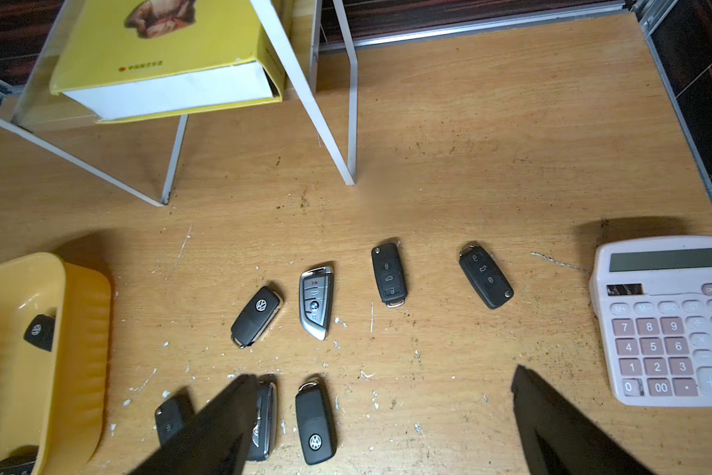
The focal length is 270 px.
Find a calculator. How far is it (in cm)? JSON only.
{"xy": [677, 361], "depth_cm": 25.4}
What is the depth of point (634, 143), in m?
0.35
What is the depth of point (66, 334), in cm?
30.6
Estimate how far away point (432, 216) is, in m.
0.35
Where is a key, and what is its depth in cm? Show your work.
Location: (489, 282)
Edges: (472, 284), (497, 267)
Apparent span = √((497 − 472)² + (284 − 267)²) = 30 px
True span ≈ 3.4 cm
Depth = focal length × true span / apparent span = 270 × 3.4 / 30 = 30.6 cm
